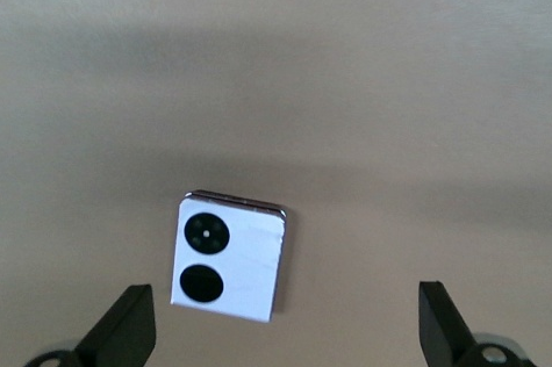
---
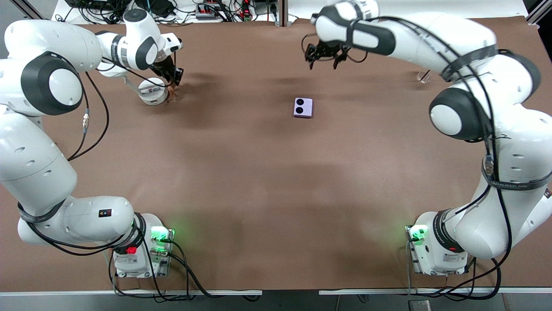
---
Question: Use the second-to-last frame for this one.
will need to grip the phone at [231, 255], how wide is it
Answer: 2.9 inches

